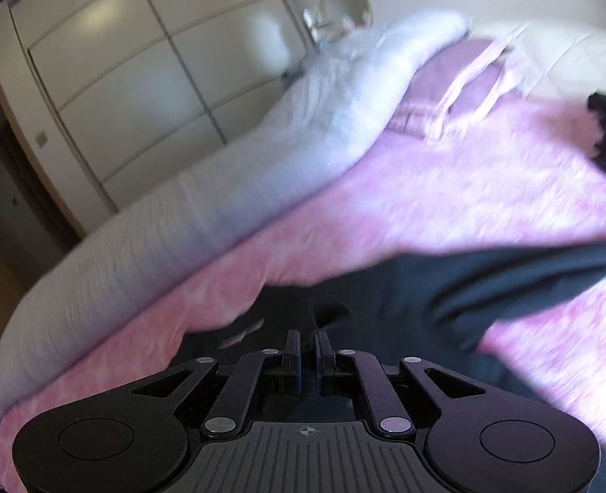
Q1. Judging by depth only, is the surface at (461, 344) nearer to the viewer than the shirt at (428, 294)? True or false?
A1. true

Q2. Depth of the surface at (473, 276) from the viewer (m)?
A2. 0.274 metres

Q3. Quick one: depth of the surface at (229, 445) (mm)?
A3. 48 millimetres

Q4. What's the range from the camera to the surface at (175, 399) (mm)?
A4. 62 millimetres

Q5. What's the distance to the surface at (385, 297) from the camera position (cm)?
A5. 30.5 centimetres

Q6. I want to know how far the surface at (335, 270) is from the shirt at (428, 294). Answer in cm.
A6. 12.0 centimetres

